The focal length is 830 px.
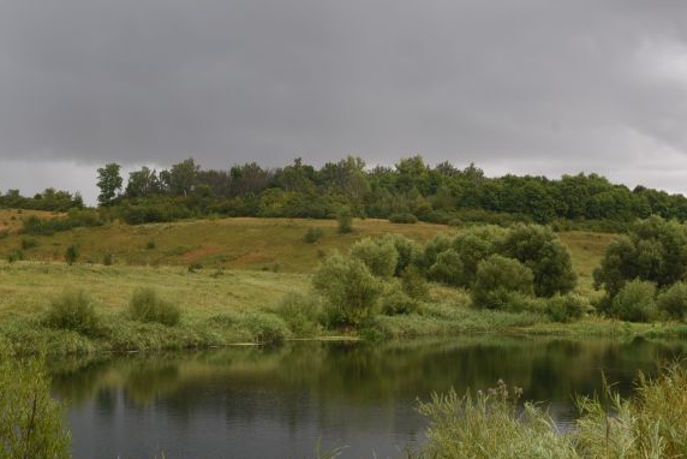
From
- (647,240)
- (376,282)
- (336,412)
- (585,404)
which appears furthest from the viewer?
(647,240)

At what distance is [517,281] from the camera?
59397mm

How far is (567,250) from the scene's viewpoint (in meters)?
63.1

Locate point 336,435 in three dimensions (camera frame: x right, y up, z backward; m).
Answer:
(-0.16, -4.67, -18.40)

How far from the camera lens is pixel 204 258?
79.0 m

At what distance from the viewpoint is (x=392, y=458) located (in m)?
15.8

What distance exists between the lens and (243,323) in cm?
4089

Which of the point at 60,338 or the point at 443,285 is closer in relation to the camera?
the point at 60,338

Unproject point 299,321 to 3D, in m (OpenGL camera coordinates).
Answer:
(-2.38, -5.00, -43.95)

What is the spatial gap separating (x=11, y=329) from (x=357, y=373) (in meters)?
13.6

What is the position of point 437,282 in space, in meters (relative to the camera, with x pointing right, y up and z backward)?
(7.34, -4.33, -64.99)

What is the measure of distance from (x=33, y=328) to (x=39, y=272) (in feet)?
53.0

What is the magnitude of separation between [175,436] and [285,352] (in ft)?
64.3

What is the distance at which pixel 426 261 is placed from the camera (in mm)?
66226

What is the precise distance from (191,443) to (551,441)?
10.4 m

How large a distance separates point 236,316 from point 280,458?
25.9 meters

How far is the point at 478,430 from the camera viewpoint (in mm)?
11285

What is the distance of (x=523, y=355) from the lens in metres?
39.4

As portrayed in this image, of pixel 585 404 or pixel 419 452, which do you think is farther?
pixel 419 452

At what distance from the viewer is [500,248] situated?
63.8 metres

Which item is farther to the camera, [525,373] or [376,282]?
[376,282]

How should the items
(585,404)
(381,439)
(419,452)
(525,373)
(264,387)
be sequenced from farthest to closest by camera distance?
(525,373), (264,387), (381,439), (419,452), (585,404)

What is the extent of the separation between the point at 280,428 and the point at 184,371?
1112 centimetres
